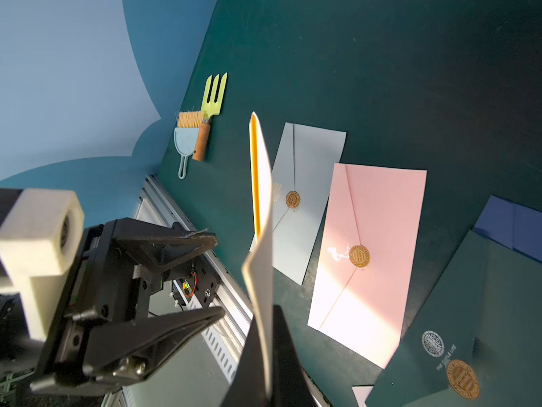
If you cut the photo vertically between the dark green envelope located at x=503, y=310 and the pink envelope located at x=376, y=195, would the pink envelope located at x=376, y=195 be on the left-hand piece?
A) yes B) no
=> A
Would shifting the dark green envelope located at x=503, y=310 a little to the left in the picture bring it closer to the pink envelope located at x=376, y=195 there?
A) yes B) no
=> A
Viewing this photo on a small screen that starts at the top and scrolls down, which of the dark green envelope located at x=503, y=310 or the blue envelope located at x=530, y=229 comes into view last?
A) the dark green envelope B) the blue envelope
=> A
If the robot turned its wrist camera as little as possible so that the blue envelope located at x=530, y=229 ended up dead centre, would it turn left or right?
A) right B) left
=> A
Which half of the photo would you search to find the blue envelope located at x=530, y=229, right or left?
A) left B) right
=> B
